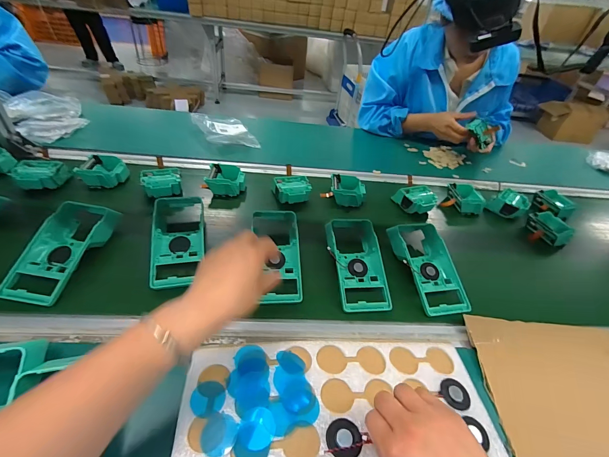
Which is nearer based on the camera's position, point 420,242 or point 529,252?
point 420,242

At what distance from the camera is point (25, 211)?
23.89 inches

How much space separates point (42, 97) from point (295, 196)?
0.814 m

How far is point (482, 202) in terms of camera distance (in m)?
0.729

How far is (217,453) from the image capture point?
278 millimetres

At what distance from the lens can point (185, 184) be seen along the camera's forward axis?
68.5cm

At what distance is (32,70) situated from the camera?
99.5 centimetres

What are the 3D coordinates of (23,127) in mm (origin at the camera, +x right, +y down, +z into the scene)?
(-728, -262, 786)

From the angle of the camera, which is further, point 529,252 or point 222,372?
point 529,252

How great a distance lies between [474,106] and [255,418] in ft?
3.432

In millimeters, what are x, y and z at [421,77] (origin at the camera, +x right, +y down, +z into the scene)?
(365, -469, 943)

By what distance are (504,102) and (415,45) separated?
1.196ft

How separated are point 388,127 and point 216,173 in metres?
0.613

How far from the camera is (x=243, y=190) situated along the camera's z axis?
68.4 cm

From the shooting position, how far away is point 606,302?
64.8 centimetres

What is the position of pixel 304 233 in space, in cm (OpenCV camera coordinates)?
(0.0, 1.1, 59.9)

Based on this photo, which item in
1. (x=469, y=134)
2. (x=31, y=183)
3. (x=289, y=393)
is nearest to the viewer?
(x=289, y=393)

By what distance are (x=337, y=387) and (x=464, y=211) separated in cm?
55.5

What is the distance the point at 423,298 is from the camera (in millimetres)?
494

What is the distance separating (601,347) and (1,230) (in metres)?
1.057

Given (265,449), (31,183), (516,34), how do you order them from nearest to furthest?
(265,449)
(31,183)
(516,34)

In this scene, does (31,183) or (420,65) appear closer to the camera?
(31,183)

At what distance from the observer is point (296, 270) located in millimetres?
504
